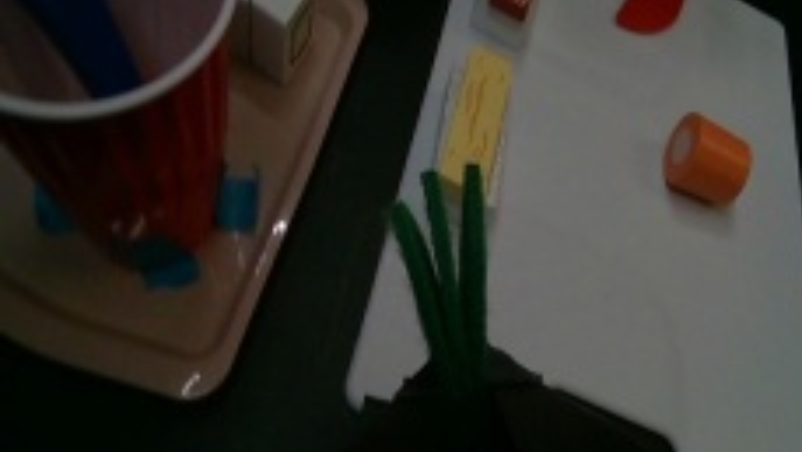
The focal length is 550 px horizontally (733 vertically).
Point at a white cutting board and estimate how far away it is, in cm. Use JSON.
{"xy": [667, 324], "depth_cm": 31.5}
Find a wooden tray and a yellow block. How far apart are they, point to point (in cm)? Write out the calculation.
Wooden tray: at (211, 306), depth ≈ 25.3 cm
Yellow block: at (481, 113), depth ≈ 28.7 cm
Difference in the image plane ≈ 14.7 cm
Depth difference = 28.7 − 25.3 = 3.4 cm
Distance = √(difference in the image plane² + depth difference²) = √(14.7² + 3.4²) = 15.1 cm
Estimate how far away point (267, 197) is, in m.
0.276
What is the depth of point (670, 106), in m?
0.375
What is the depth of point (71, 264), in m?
0.243
